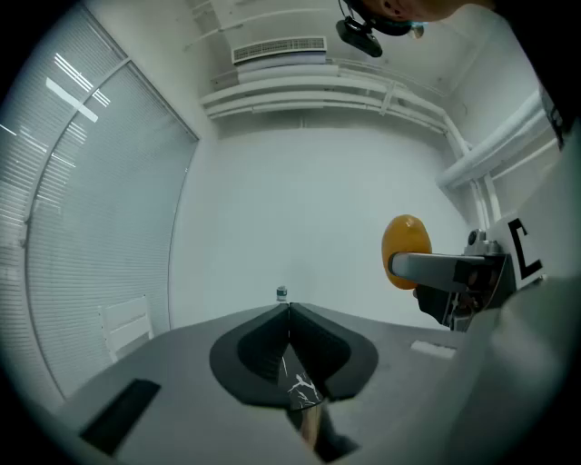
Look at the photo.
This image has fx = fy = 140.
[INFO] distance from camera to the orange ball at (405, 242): 0.12 metres.
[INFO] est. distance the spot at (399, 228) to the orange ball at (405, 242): 0.02 metres.
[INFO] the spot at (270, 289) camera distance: 1.11 metres.
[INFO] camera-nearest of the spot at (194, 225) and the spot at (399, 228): The spot at (399, 228).
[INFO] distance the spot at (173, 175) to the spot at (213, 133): 0.86 metres.
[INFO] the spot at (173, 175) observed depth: 1.00 metres.
